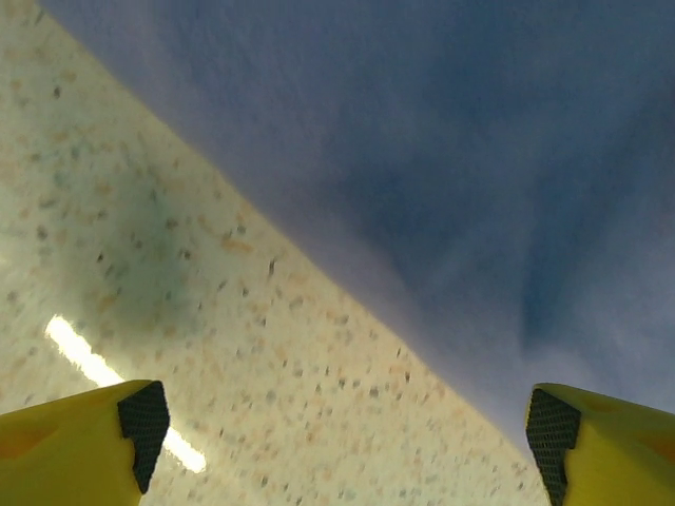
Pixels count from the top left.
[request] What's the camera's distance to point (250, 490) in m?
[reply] 0.133 metres.
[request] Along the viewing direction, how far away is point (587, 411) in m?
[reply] 0.073 metres.
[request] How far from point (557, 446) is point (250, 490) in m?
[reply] 0.097 metres.
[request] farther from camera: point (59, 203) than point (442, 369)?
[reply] No.
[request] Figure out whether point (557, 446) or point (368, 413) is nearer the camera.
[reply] Point (557, 446).
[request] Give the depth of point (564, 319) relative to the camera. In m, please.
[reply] 0.139 metres.
